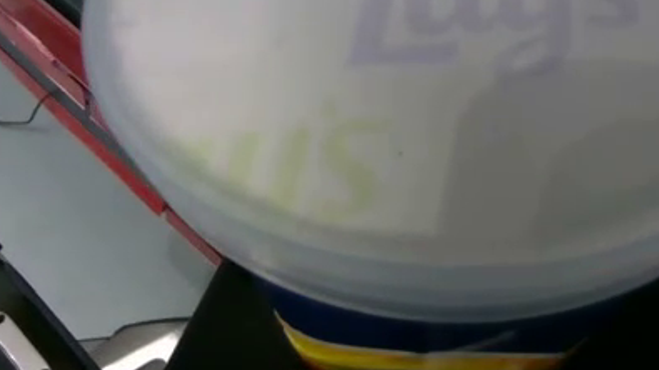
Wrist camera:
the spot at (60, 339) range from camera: 452 mm
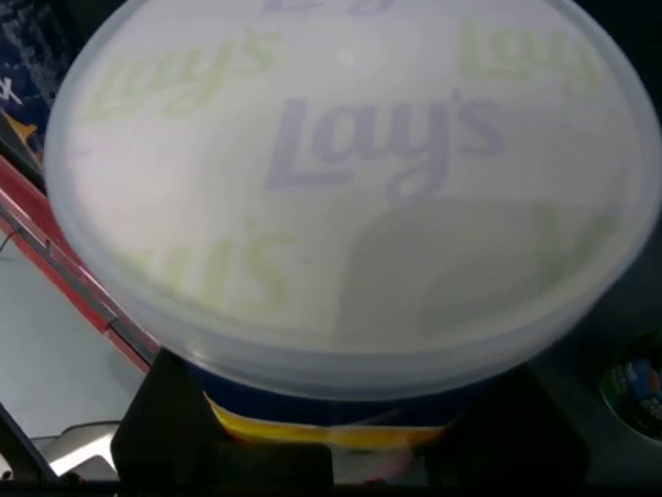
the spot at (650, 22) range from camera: 300 mm
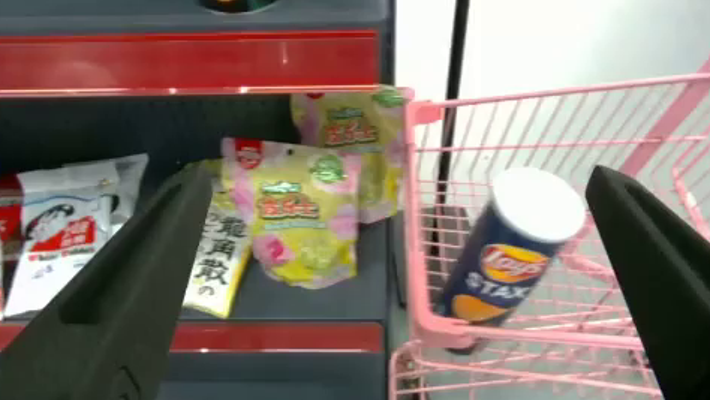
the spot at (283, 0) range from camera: 347 mm
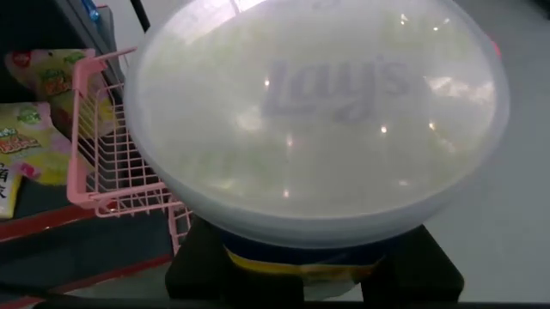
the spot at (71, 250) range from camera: 954 mm
